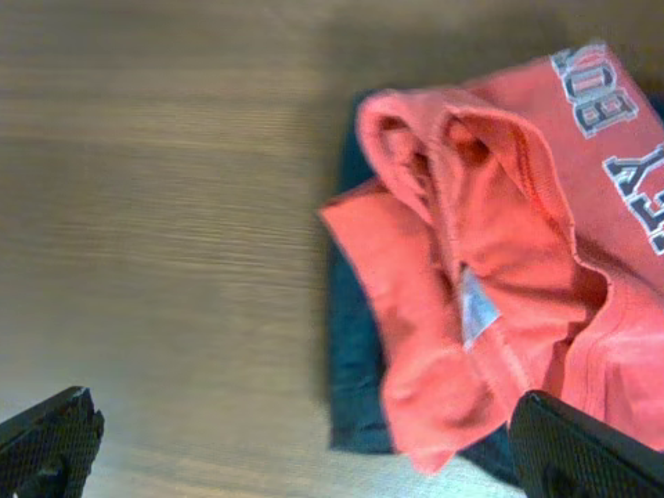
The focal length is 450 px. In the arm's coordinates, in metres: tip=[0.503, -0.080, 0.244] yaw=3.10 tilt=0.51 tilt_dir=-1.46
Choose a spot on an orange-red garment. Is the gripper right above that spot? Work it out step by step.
Orange-red garment: pixel (547, 249)
Where the gripper would land: (330, 325)
Error right in the image ≈ 0.119 m
Error up in the image ≈ 0.046 m
Image right, in the arm's axes = (cos(yaw), sin(yaw)) = (cos(3.10), sin(3.10)) = (-0.999, 0.042)
Image up, in the arm's axes = (-sin(yaw), cos(yaw)) = (-0.042, -0.999)
Move = error right × image right + error up × image up = 0.119 × (-0.999, 0.042) + 0.046 × (-0.042, -0.999) = (-0.121, -0.041) m
New position = tip + move = (0.503, -0.080) + (-0.121, -0.041) = (0.382, -0.121) m
Length of the move = √((-0.121)² + (-0.041)²) = 0.128 m
Lined up (within 0.02 m)? 0.128 ≥ 0.02, so no
